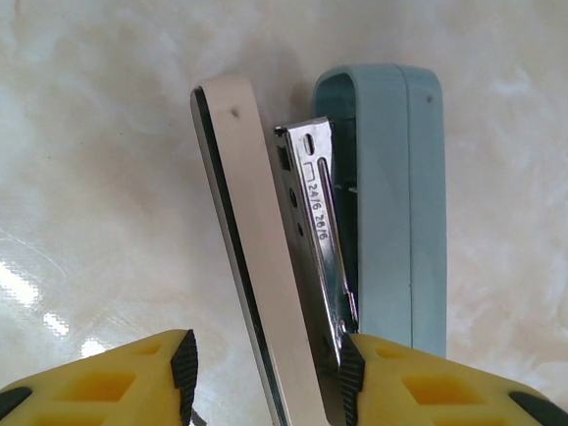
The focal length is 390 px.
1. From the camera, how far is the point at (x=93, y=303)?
Approximately 0.127 m.
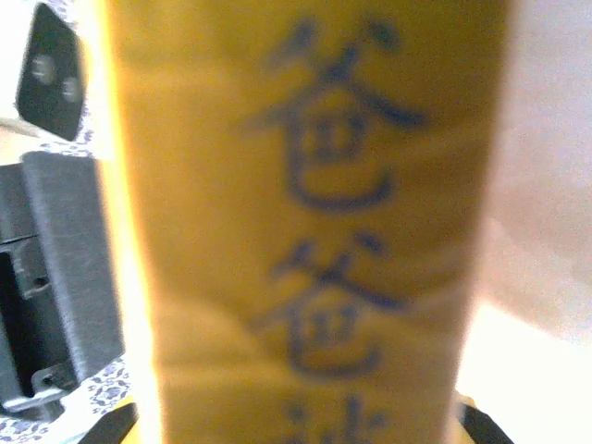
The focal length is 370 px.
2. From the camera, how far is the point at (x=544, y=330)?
Approximately 0.092 m.
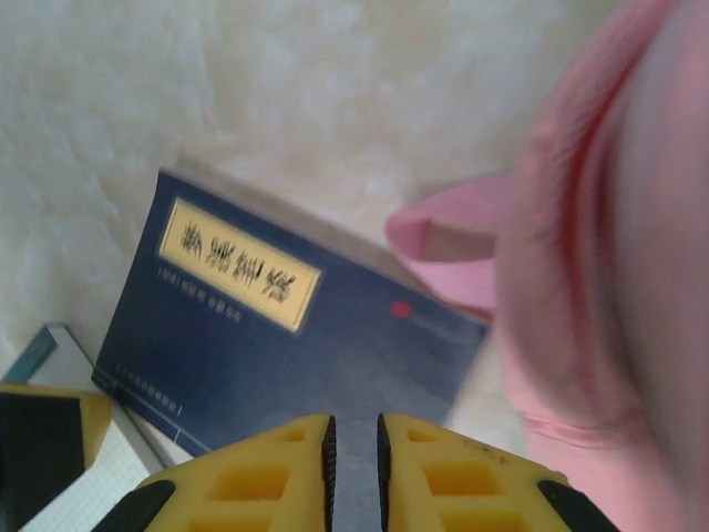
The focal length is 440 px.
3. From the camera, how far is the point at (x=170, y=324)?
Approximately 0.231 m.
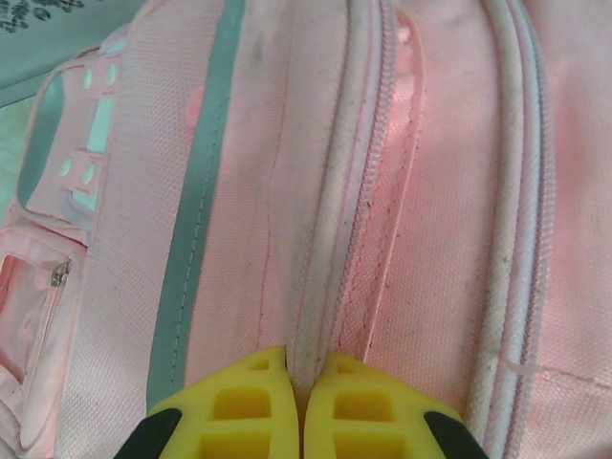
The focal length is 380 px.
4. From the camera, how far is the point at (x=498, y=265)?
Approximately 0.095 m.
